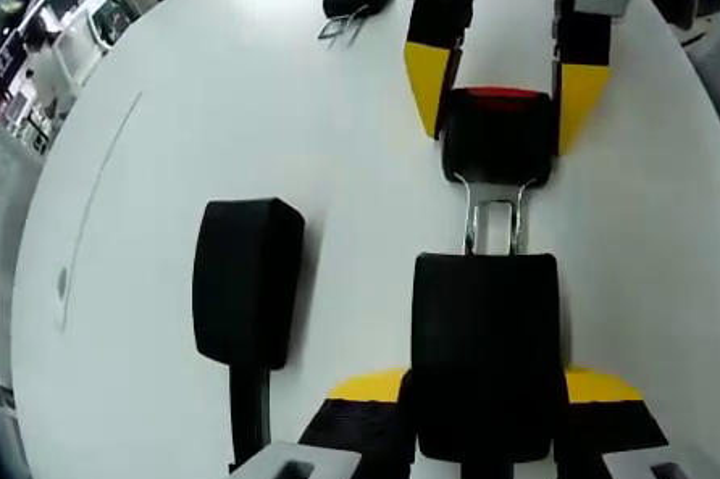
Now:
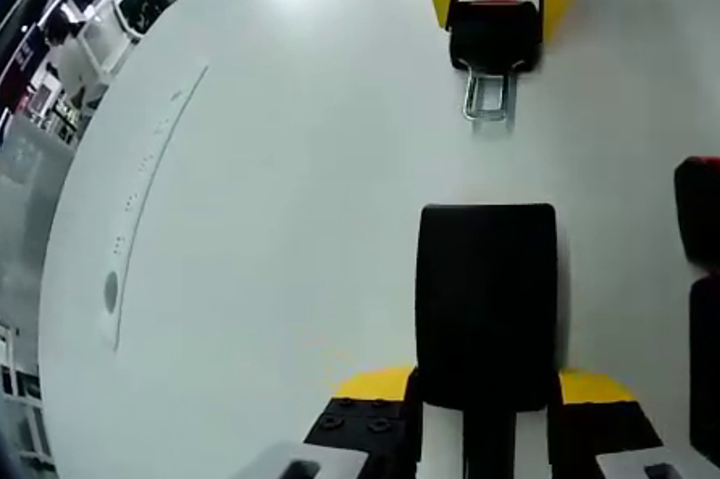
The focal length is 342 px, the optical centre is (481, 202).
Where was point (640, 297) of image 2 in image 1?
[391, 289]
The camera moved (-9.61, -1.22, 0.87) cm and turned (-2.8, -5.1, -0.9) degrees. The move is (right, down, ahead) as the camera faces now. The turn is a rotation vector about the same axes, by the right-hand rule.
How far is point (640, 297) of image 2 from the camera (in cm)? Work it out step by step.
Match in image 1: (391, 289)
Lens distortion: too large to triangulate
Depth ≈ 13.5 cm
